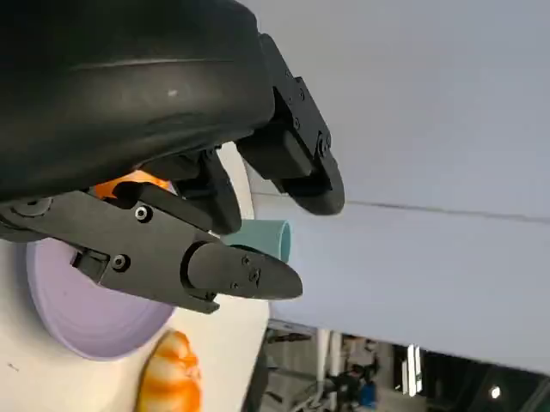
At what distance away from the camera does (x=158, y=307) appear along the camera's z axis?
333 millimetres

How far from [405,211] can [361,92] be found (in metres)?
0.21

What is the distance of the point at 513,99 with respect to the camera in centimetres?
39.6

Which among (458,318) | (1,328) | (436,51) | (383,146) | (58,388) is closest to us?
(1,328)

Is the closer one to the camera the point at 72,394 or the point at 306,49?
the point at 72,394

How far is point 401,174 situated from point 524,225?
189 mm

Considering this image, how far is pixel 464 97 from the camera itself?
16.32 inches

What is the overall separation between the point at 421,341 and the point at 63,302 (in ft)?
2.24

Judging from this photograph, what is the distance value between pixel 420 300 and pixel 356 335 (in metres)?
0.19

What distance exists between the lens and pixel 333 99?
18.52 inches

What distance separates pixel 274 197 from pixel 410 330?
398mm

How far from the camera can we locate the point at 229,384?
0.57m

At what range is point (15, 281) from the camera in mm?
206

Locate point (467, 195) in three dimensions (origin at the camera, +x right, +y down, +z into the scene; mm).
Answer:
(273, -18, 489)

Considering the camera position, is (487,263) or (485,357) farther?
(485,357)

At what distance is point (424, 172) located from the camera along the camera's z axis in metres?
0.49

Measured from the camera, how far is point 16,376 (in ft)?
0.69

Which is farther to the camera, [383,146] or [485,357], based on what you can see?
[485,357]

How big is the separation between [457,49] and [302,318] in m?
0.61

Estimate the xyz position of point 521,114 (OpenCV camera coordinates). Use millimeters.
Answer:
(291, -112, 403)

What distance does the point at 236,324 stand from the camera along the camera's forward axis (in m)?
0.59

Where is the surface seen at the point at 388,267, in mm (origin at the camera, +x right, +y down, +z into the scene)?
(199, 110, 617)

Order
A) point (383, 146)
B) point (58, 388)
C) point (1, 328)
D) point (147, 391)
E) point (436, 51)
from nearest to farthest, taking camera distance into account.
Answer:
1. point (1, 328)
2. point (58, 388)
3. point (147, 391)
4. point (436, 51)
5. point (383, 146)
